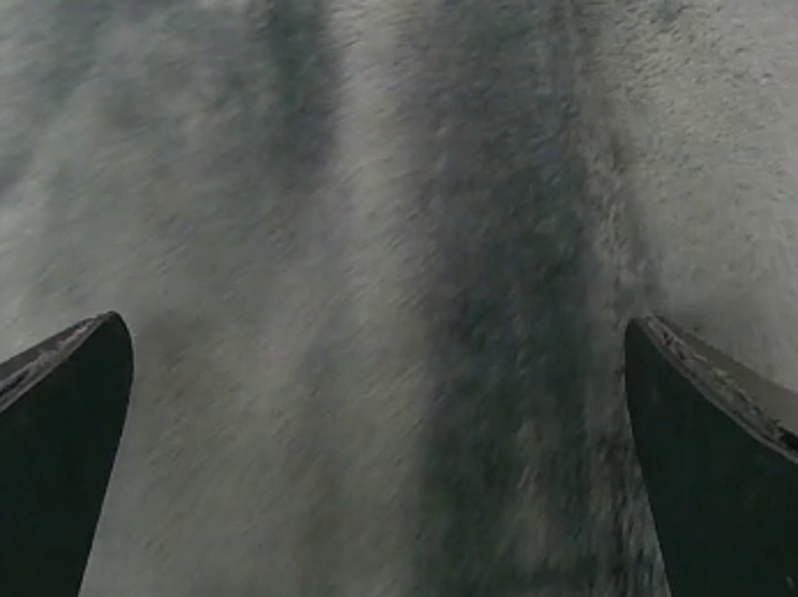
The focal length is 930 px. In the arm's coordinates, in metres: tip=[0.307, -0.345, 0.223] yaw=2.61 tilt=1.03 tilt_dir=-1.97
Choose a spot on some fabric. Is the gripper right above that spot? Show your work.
Fabric: pixel (254, 104)
Spot straight below the gripper: (390, 330)
Offset right in the picture ≈ -0.029 m
Offset up in the picture ≈ 0.043 m
Picture right, in the arm's axes = (cos(yaw), sin(yaw)) = (cos(2.61), sin(2.61)) = (-0.862, 0.507)
Picture up, in the arm's axes = (-sin(yaw), cos(yaw)) = (-0.507, -0.862)
Move = offset right × picture right + offset up × picture up = -0.029 × (-0.862, 0.507) + 0.043 × (-0.507, -0.862) = (0.003, -0.052) m
Goal = tip + move = (0.307, -0.345) + (0.003, -0.052) = (0.310, -0.397) m
Distance to move = √(0.003² + (-0.052)²) = 0.052 m
Lined up (within 0.02 m)? 0.052 ≥ 0.02, so no
